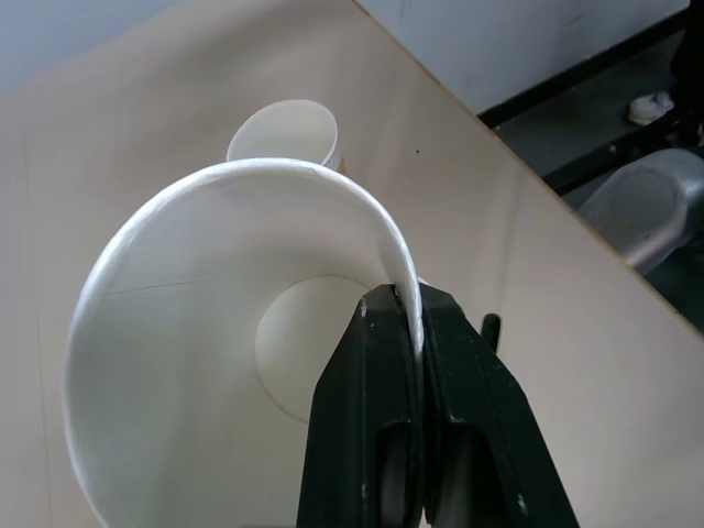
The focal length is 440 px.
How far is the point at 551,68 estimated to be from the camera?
3.289 ft

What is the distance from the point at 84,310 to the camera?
0.263 feet

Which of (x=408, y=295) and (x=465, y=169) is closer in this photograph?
(x=408, y=295)

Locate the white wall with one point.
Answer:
(484, 50)

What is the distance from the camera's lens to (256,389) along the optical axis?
141 mm

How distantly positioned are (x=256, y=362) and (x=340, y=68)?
342 millimetres

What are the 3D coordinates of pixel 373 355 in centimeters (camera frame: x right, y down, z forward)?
(0.3, 1.4, 6.5)

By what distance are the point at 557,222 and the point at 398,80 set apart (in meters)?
0.191

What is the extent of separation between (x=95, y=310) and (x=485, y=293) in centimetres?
24.2

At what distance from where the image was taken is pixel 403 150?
13.74 inches

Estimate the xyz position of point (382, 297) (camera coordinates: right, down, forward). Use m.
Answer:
(0.005, 0.006, 0.079)

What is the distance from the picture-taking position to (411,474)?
6.2 cm

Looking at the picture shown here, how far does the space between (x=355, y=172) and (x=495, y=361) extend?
0.298 m

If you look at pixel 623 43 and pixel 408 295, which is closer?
pixel 408 295

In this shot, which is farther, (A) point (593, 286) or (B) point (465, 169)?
(B) point (465, 169)

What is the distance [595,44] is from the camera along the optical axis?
982 millimetres

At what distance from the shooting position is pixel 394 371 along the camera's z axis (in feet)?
0.208

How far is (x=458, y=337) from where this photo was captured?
0.070 m
